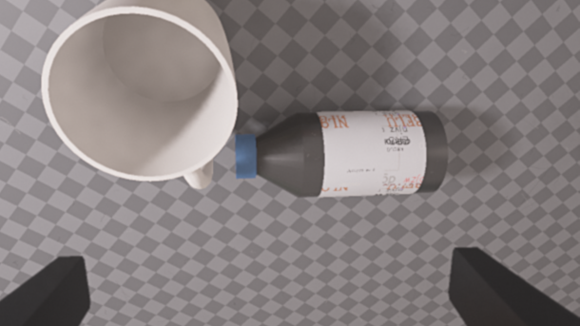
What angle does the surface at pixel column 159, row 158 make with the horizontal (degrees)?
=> 89
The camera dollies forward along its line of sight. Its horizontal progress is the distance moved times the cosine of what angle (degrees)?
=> 57
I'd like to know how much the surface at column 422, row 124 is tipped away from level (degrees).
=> 71
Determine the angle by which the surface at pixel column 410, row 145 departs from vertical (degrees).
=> 51
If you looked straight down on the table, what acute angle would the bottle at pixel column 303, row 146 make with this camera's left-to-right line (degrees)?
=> 3
